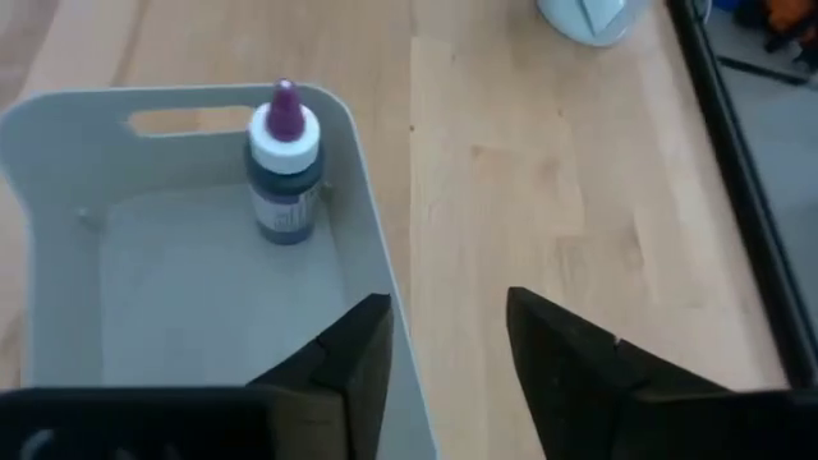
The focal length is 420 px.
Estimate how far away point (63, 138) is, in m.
0.177
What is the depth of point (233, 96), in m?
0.192
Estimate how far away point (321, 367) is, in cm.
6.4
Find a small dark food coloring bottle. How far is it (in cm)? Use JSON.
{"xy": [283, 155], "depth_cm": 16.7}
